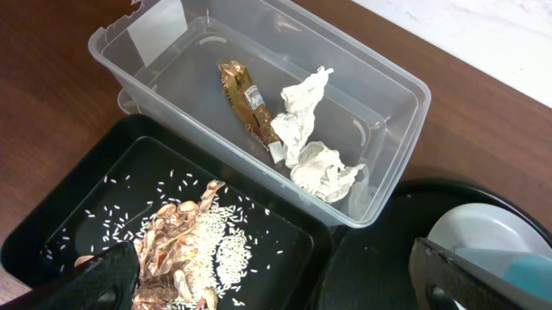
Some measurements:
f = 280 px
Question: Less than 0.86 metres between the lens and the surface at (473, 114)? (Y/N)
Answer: Y

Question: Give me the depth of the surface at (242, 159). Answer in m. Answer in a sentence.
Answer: In this image, the depth of the surface at (242, 159) is roughly 0.259 metres.

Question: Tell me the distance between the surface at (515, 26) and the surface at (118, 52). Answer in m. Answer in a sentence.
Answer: The Euclidean distance from the surface at (515, 26) to the surface at (118, 52) measures 0.533 metres.

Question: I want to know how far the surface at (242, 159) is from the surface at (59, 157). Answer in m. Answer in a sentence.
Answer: Measured point to point, the surface at (242, 159) and the surface at (59, 157) are 0.232 metres apart.

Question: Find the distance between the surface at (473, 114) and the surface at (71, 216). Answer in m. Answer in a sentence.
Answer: Measured point to point, the surface at (473, 114) and the surface at (71, 216) are 0.567 metres apart.

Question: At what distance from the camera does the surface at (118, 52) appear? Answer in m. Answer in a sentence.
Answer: The surface at (118, 52) is at a depth of 0.292 metres.

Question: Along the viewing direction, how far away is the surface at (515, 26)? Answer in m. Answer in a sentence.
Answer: The surface at (515, 26) lies at roughly 0.405 metres from the camera.

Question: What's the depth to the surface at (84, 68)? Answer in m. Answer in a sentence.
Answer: The surface at (84, 68) is at a depth of 0.369 metres.

